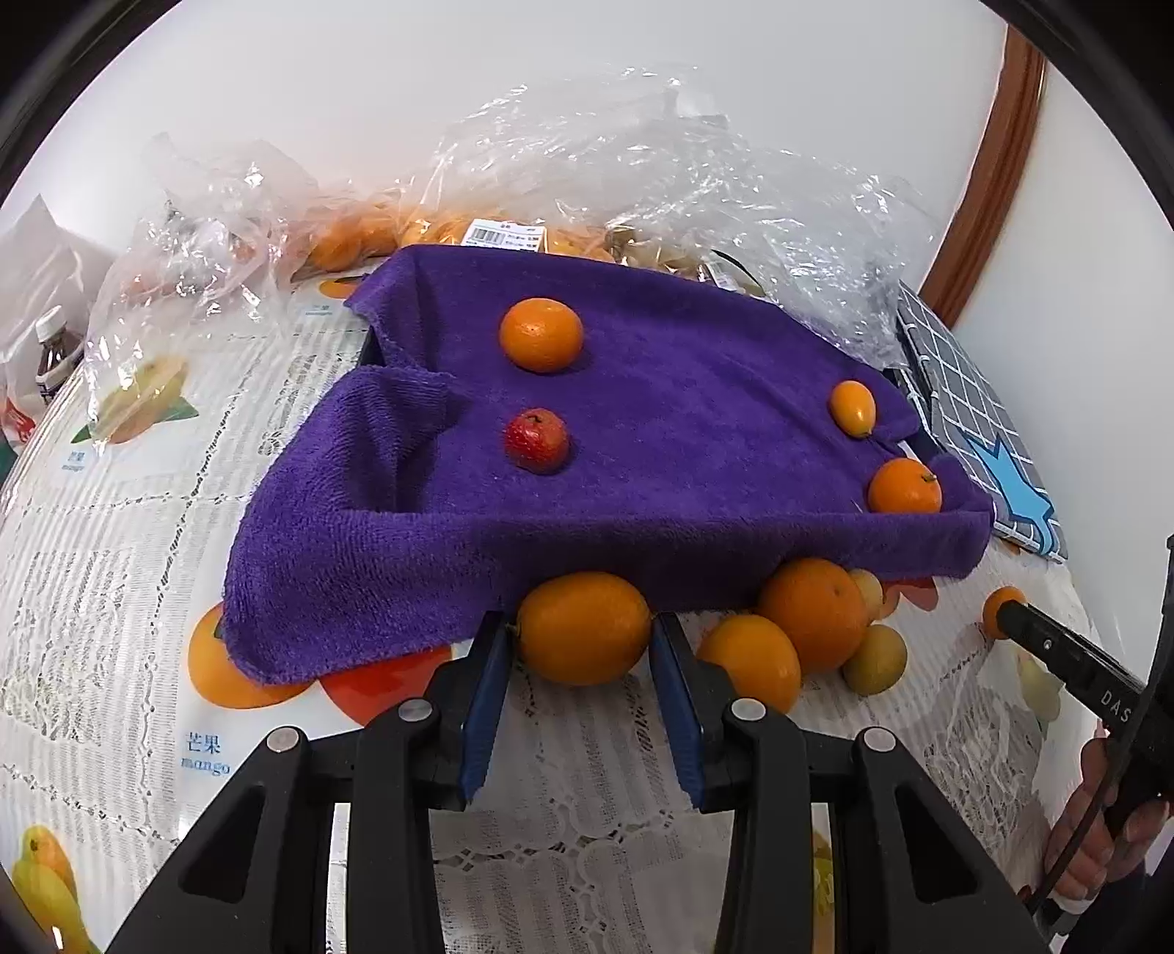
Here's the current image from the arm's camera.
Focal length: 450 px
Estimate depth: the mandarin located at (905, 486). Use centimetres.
18.1 cm.

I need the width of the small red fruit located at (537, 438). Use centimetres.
2.4 cm or so.

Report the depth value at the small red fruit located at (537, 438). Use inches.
6.1 in, roughly.

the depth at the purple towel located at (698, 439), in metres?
Depth: 0.206 m.

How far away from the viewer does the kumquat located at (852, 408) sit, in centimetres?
24.3 cm.

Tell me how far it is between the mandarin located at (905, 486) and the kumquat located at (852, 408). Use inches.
About 3.2 in apart.

